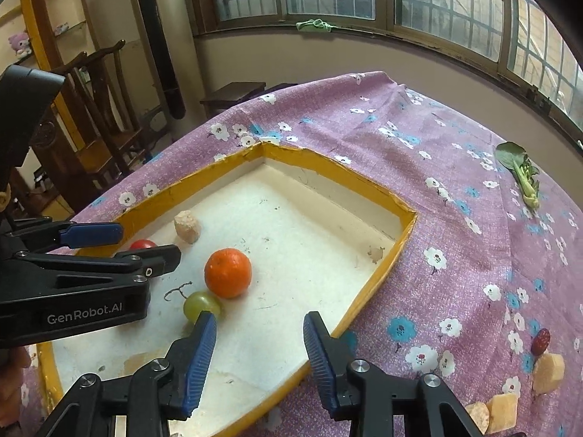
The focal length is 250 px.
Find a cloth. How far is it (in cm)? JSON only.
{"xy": [462, 313], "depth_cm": 14.7}
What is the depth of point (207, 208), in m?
0.248
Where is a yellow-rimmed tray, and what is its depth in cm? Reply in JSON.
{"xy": [323, 234], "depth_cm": 21.4}
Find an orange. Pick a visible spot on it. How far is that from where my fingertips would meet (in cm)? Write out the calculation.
Where the fingertips would meet: at (258, 322), depth ≈ 12.9 cm
Orange: at (228, 269), depth ≈ 17.2 cm
Ahead = object depth − fingertip depth = 17.2 − 12.9 = 4.3 cm
Right of the fingertips ≈ -2.1 cm
Down from the fingertips ≈ -2.6 cm
Straight-line distance = √(ahead² + right² + down²) = √(4.3² + (-2.1)² + (-2.6)²) = 5.4 cm
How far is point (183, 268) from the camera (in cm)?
20.9
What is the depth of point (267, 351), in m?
0.161
